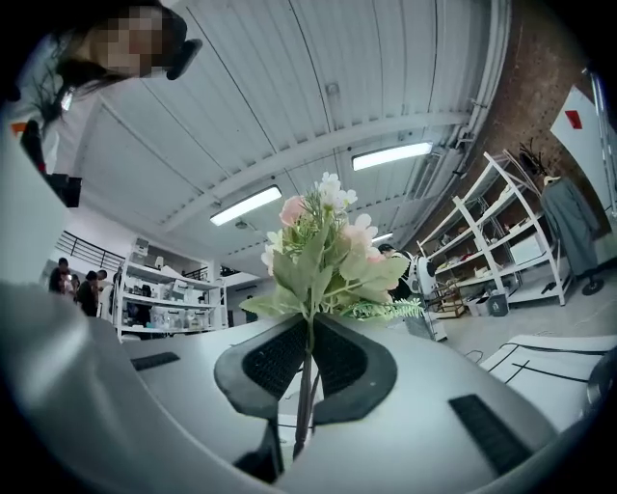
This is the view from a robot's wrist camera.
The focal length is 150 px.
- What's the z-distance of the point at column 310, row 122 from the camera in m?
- 1.36m
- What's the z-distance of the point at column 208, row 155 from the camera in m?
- 1.38m
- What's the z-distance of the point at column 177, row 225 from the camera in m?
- 1.99m
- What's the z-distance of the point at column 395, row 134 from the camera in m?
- 1.59m
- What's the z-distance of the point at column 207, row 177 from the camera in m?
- 1.63m
